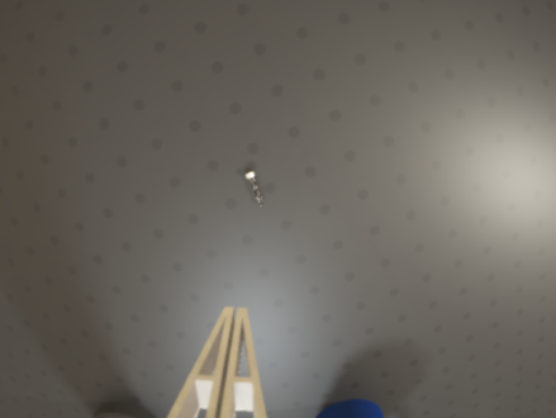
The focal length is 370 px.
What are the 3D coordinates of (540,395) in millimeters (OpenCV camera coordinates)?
(371, 265, 391)

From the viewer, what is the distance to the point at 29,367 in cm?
34.3

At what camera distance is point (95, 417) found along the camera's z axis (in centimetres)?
34.4

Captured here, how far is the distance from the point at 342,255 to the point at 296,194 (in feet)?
0.214

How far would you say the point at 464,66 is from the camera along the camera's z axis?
0.835 feet

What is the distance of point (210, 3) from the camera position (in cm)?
23.6

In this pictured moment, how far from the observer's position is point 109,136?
10.44 inches

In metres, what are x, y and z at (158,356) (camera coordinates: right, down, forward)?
(-0.117, 0.145, 0.335)

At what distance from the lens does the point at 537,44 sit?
247 millimetres

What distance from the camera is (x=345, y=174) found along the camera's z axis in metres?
0.281

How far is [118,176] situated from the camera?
0.276 meters

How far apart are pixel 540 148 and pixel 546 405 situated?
1.333 ft

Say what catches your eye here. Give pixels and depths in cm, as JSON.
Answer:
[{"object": "bolt", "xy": [251, 177], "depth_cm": 27.4}]
